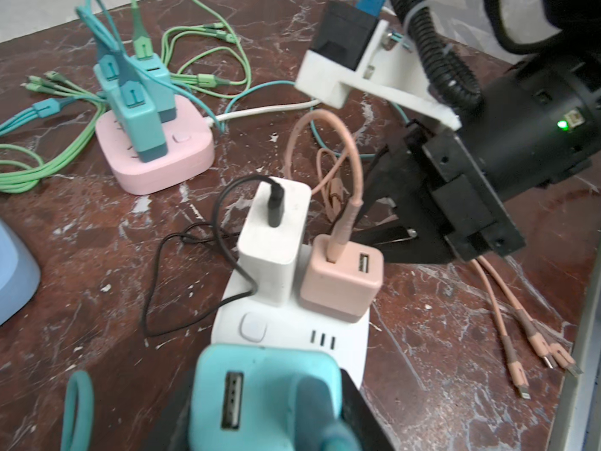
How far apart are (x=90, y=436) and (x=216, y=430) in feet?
0.514

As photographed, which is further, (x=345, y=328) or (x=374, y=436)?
(x=345, y=328)

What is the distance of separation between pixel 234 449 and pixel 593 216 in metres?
0.411

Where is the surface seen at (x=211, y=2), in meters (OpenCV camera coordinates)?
(-0.162, -0.377, 0.501)

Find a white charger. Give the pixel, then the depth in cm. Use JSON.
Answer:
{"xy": [273, 233], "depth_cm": 15.5}

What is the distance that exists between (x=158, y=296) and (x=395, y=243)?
0.577 feet

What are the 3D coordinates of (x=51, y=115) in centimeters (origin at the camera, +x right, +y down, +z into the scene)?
(-28.5, -11.7, 29.7)

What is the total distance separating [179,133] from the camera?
26.6cm

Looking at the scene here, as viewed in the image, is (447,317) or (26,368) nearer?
(26,368)

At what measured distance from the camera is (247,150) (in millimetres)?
311

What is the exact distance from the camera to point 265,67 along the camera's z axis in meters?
0.407

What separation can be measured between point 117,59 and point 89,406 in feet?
0.706

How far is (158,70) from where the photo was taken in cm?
24.1

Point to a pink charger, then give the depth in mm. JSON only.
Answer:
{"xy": [342, 278], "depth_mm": 160}

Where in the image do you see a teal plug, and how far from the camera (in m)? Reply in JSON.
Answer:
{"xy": [260, 402], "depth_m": 0.074}

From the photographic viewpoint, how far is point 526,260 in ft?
0.936

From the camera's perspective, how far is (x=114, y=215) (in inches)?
9.59

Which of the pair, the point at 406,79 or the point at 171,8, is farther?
the point at 171,8

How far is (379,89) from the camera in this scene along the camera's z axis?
15.9 cm

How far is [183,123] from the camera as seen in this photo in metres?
0.276
